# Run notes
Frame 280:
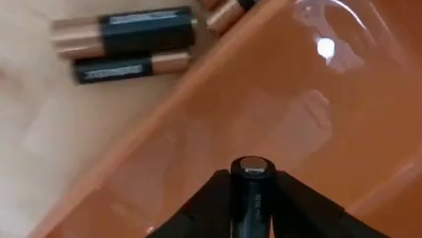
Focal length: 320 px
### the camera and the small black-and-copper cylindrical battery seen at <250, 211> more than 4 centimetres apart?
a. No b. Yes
b. Yes

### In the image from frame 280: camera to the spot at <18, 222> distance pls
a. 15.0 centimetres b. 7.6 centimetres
a. 15.0 centimetres

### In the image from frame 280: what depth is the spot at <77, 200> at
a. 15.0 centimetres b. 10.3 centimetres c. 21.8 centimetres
a. 15.0 centimetres

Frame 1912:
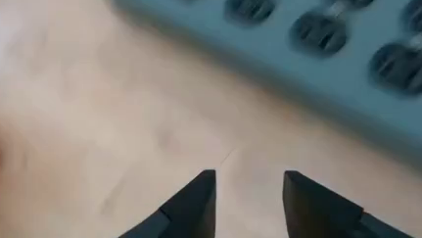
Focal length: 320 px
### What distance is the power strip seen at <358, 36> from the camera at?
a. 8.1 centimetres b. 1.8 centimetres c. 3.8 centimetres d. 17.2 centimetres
d. 17.2 centimetres

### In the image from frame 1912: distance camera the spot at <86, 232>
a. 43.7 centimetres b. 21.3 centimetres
b. 21.3 centimetres

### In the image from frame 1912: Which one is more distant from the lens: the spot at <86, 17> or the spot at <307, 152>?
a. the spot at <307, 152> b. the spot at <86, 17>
b. the spot at <86, 17>

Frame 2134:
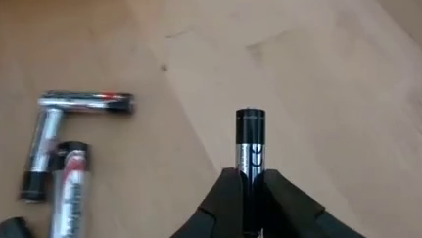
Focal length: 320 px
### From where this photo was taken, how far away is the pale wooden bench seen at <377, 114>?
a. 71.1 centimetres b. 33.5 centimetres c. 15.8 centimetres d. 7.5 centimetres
c. 15.8 centimetres

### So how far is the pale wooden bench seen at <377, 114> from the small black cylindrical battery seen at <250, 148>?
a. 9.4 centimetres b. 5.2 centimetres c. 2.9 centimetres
a. 9.4 centimetres

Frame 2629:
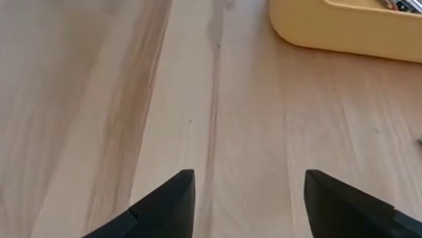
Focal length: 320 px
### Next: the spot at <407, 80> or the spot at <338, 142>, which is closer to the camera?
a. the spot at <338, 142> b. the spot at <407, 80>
a. the spot at <338, 142>

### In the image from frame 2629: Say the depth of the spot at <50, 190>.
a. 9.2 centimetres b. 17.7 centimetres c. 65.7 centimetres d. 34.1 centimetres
b. 17.7 centimetres

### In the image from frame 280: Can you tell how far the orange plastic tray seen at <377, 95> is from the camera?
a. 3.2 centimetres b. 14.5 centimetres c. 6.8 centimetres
b. 14.5 centimetres

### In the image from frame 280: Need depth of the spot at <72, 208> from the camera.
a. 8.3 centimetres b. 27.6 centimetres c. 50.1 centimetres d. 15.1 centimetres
d. 15.1 centimetres

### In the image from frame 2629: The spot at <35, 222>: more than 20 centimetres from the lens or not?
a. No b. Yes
a. No

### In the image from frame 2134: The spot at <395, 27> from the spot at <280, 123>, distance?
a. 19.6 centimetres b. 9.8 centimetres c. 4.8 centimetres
b. 9.8 centimetres

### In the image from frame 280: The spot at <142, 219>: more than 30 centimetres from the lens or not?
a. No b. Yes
a. No

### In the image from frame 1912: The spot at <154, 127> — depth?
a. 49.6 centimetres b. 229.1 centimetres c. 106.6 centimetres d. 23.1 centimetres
d. 23.1 centimetres

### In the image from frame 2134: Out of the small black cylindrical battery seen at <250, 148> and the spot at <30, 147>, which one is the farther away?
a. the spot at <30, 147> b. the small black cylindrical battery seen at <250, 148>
a. the spot at <30, 147>

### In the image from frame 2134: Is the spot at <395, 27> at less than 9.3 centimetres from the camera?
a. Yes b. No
b. No

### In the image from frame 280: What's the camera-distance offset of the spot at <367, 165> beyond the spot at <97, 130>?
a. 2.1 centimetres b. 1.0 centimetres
a. 2.1 centimetres

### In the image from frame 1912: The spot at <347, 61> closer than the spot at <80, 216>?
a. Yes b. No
a. Yes

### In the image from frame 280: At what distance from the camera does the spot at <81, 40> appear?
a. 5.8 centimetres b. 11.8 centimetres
b. 11.8 centimetres

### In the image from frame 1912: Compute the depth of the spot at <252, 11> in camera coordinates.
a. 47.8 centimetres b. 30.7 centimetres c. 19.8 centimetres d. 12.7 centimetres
c. 19.8 centimetres

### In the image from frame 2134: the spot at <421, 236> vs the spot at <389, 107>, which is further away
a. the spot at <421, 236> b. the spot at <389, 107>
b. the spot at <389, 107>

